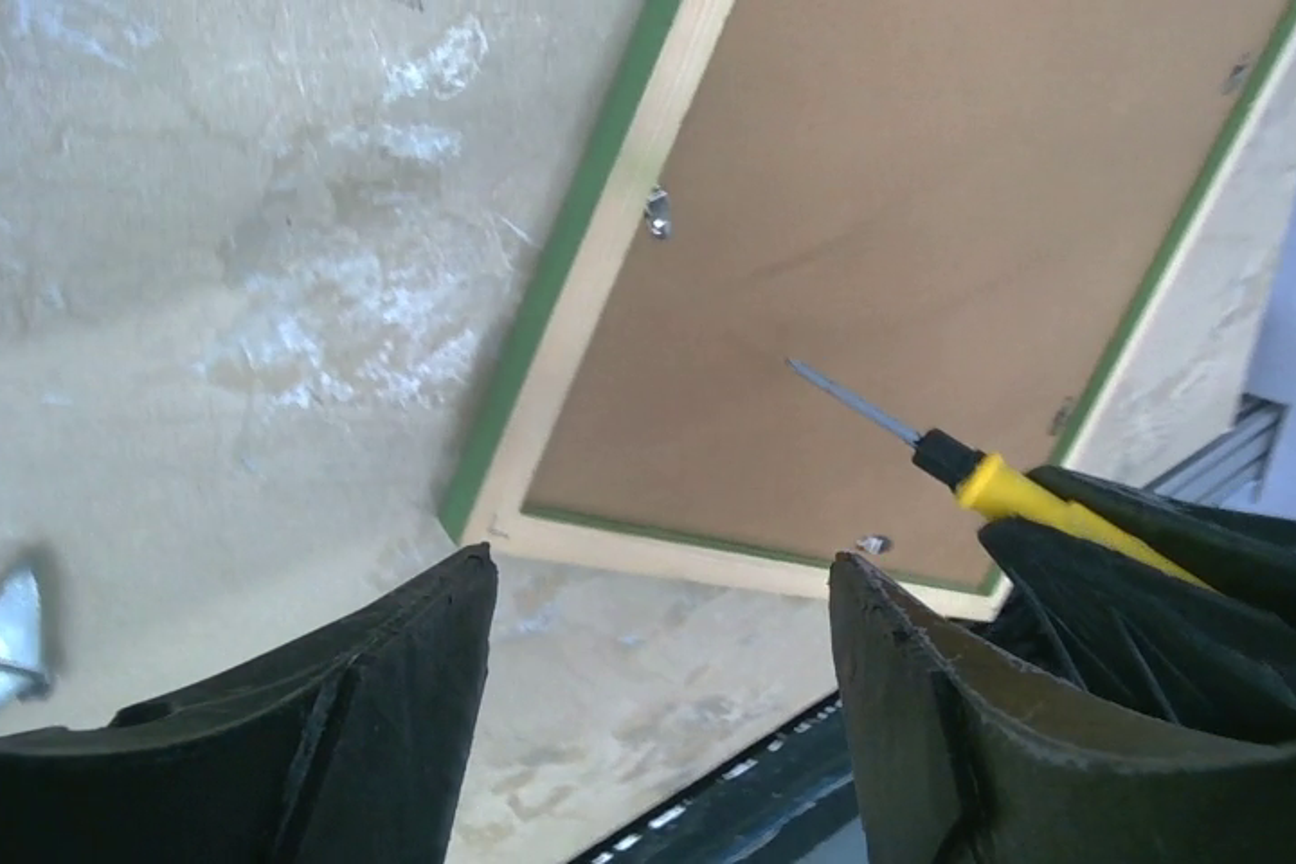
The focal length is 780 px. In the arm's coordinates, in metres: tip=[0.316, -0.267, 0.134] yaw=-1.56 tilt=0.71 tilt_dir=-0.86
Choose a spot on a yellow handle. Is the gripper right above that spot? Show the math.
Yellow handle: at (998, 494)
Where the gripper would land: (468, 388)
Error right in the image: about 0.110 m
Error up in the image: about -0.017 m
Image right, in the arm's axes = (cos(yaw), sin(yaw)) = (cos(-1.56), sin(-1.56)) = (0.011, -1.000)
Image up, in the arm's axes = (-sin(yaw), cos(yaw)) = (1.000, 0.011)
Move = error right * image right + error up * image up = 0.110 * (0.011, -1.000) + (-0.017) * (1.000, 0.011) = (-0.016, -0.110) m
Target = tip + move = (0.316, -0.267) + (-0.016, -0.110) = (0.300, -0.377) m
Distance to move = sqrt((-0.016)^2 + (-0.110)^2) = 0.111 m
Lined up (within 0.02 m)? 0.111 >= 0.02, so no
